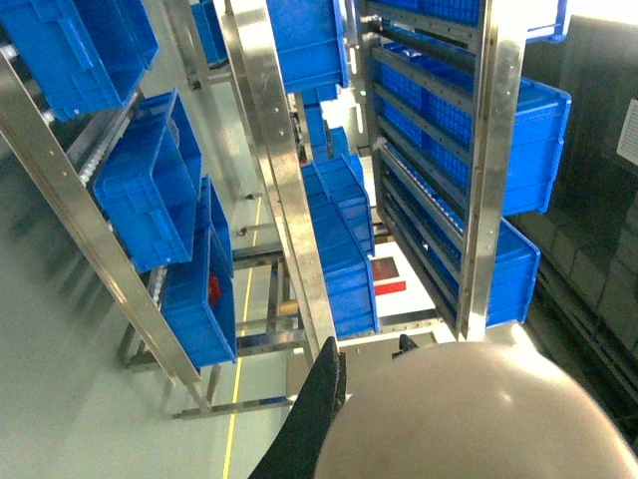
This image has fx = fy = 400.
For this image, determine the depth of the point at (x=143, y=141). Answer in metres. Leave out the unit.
1.280
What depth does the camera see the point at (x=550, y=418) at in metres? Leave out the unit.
0.064
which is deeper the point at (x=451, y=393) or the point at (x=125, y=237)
point at (x=125, y=237)
